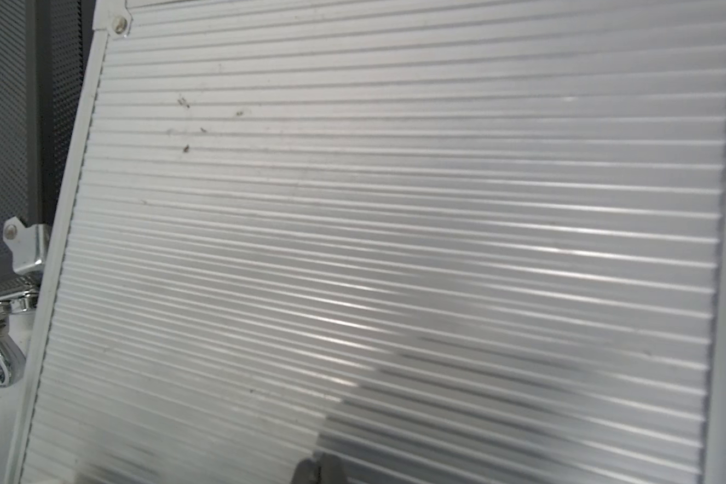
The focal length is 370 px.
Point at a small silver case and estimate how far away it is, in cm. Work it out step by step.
Position in the image: (375, 197)
Opposite edges: (46, 269), (718, 269)
Size in pixels = 718 - 46 = 672 px
Real size: about 19.9 cm
Depth = focal length * real size / size in pixels = 370 * 19.9 / 672 = 11.0 cm
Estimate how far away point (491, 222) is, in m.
0.093
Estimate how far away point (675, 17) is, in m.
0.085
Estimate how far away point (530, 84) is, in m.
0.094
